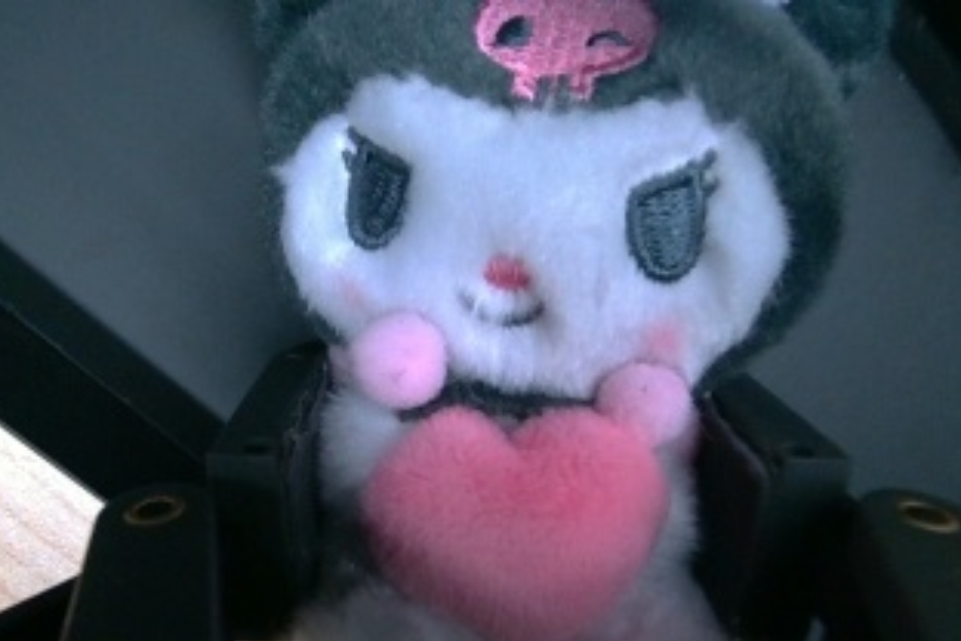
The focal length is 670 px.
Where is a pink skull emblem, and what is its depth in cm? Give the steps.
Location: (565, 41)
Endpoints: (478, 50), (648, 50)
Size in pixels = 648 − 478 = 170 px
Actual size ≈ 1.7 cm
Depth = focal length × actual size ÷ size in pixels = 670 × 1.7 ÷ 170 = 6.7 cm
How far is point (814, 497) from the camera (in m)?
0.070
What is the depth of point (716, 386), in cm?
8.4
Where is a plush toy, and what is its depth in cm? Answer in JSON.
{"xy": [543, 309], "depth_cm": 7.4}
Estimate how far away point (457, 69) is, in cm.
6.7
